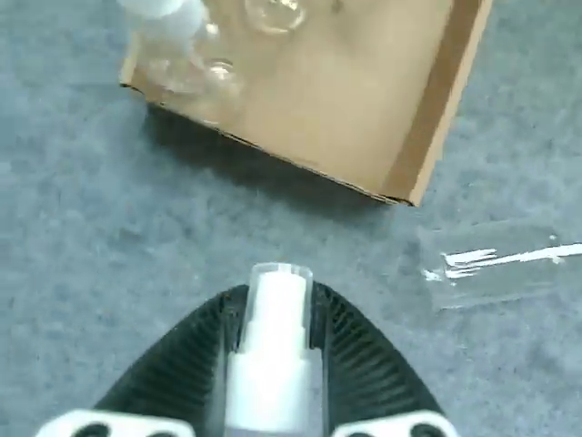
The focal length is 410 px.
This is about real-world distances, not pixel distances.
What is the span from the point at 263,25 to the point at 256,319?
182 millimetres

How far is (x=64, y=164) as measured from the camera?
23.2cm

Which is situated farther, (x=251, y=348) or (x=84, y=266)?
(x=84, y=266)

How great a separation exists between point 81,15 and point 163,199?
112 millimetres

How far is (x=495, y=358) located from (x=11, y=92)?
32.0 cm

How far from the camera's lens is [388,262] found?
242 millimetres

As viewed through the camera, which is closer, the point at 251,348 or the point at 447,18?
the point at 251,348

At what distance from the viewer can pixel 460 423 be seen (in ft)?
0.816

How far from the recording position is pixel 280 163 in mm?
237

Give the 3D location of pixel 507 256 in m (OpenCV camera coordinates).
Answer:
(0.123, 0.022, 0.245)

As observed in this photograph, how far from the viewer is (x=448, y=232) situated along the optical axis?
24.3 cm

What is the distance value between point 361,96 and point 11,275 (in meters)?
0.225

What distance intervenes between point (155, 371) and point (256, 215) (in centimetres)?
15.6

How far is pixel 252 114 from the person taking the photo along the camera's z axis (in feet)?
0.765

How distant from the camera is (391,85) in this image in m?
0.237

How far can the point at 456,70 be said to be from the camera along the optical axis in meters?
0.200

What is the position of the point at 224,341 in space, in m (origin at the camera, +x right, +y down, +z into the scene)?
(-0.019, 0.031, 0.103)

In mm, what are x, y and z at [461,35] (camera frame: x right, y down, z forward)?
(82, -93, 210)

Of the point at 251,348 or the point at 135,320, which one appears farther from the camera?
the point at 135,320

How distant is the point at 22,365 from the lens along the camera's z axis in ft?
0.776

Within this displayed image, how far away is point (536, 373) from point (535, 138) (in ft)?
0.463
